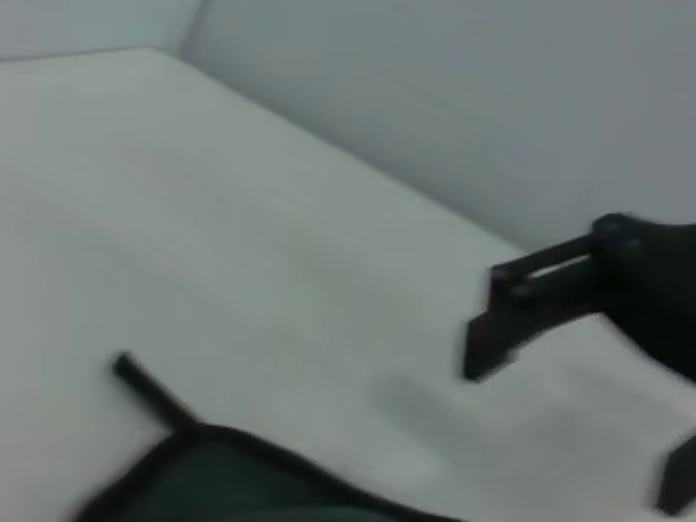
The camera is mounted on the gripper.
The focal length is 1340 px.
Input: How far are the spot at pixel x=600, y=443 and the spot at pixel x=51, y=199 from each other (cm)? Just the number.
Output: 27.4
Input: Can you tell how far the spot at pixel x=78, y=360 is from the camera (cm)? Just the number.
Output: 47.5
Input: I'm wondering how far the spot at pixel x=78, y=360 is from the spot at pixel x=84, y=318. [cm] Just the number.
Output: 3.4
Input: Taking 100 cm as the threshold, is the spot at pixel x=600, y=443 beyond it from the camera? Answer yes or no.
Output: no
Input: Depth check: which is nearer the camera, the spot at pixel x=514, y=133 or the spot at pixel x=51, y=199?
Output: spot at pixel x=51, y=199
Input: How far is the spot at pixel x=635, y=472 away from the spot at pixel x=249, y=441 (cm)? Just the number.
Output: 24.5
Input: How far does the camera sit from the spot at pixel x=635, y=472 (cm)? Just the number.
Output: 61.9
